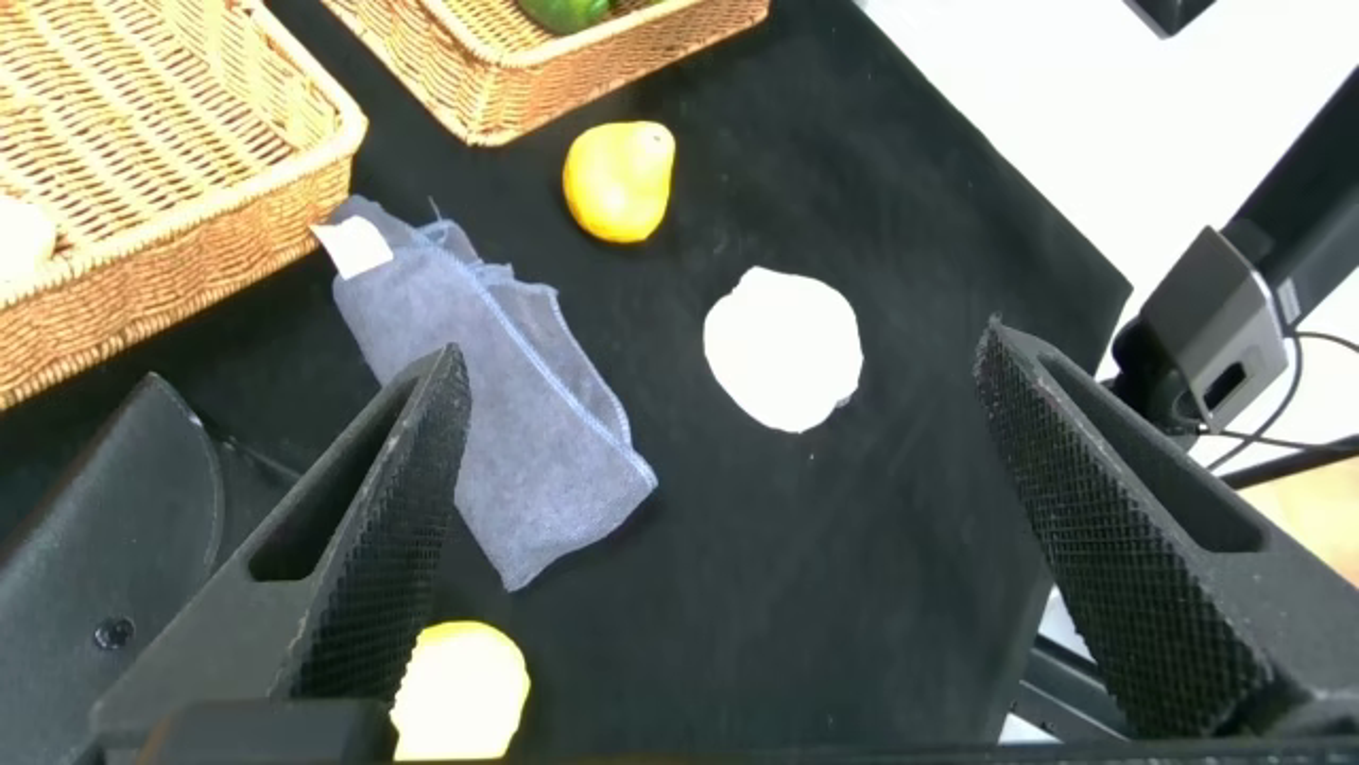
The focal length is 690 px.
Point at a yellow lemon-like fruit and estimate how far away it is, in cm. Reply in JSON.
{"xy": [621, 158], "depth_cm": 41.0}
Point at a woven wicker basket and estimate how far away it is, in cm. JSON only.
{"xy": [181, 128], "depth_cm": 34.2}
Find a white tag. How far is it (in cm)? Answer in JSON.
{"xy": [351, 241], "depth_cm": 33.1}
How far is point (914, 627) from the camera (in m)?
0.41
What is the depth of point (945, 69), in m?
0.74
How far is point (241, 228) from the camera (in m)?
0.29
